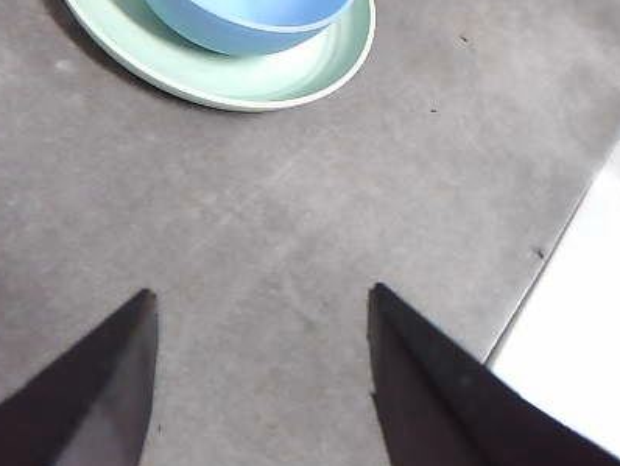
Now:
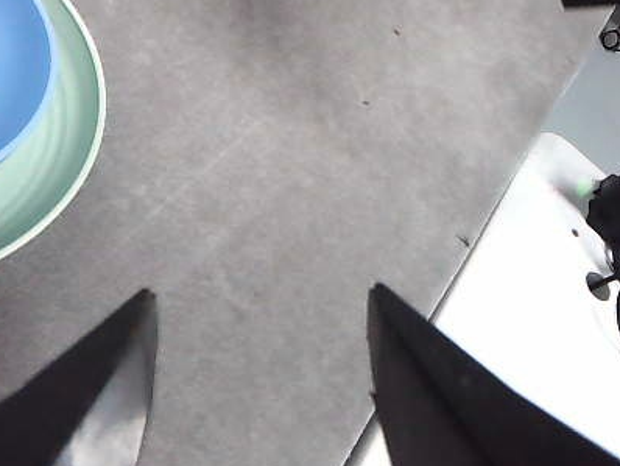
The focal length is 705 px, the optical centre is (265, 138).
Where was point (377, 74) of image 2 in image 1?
[445, 81]
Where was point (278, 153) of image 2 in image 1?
[345, 163]
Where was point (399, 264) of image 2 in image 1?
[470, 275]
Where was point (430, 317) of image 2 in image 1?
[504, 330]
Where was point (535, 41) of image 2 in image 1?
[610, 45]
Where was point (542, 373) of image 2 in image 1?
out of view
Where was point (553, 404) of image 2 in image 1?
out of view
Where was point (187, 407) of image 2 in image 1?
[258, 416]
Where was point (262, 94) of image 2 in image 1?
[328, 103]
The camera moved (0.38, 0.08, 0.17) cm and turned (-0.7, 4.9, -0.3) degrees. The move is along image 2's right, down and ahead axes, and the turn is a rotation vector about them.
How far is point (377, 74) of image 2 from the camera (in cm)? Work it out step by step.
In image 1: (445, 81)
Lens distortion: small
With the camera's turn undone = (445, 81) rotated by (0.7, -4.9, 0.3) degrees = (382, 74)
Parallax in x = 382 − 377 = 5 px, too small to triangulate
Depth ≈ 47.9 cm
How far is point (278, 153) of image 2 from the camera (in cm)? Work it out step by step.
In image 1: (345, 163)
Lens distortion: small
With the camera's turn undone = (345, 163) rotated by (0.7, -4.9, 0.3) degrees = (284, 155)
Parallax in x = 284 − 278 = 6 px, too small to triangulate
Depth ≈ 40.3 cm
